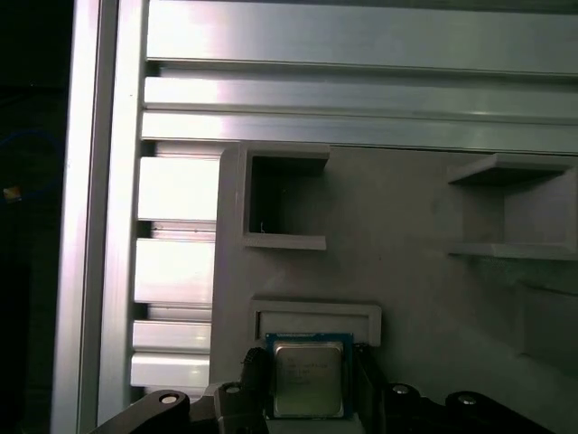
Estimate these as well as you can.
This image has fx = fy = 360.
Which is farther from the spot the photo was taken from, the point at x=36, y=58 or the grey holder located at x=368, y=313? My answer is the point at x=36, y=58.
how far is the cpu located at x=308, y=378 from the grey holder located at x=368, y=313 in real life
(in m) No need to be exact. 0.04 metres or so.
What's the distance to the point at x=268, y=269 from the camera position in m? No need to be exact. The point at x=268, y=269 sits about 0.16 metres away.
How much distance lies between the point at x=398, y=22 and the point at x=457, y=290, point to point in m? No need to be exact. About 0.13 metres.
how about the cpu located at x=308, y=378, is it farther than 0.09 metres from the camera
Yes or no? yes
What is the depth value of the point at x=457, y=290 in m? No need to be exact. Maybe 0.16 metres.
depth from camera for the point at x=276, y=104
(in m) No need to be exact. The camera is 0.17 metres from the point at x=276, y=104.
